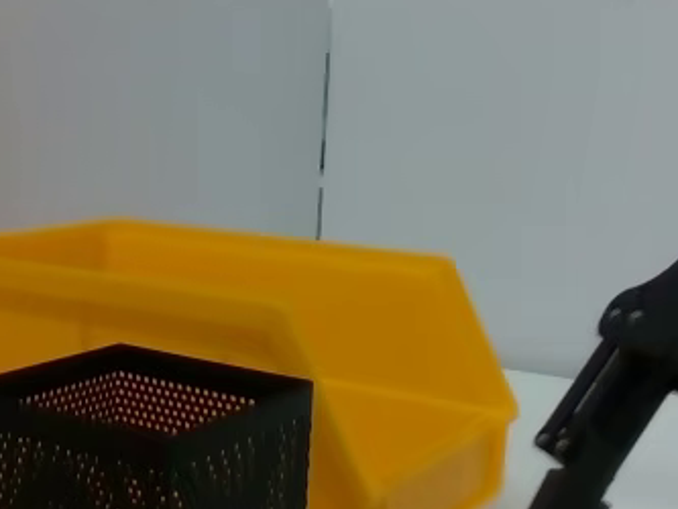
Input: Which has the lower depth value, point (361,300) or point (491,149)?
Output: point (361,300)
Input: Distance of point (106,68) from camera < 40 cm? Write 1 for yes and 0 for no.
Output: 0
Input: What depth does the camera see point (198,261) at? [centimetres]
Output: 57.6
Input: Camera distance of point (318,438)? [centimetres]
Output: 40.2
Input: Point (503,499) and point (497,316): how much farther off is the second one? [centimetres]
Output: 29.0
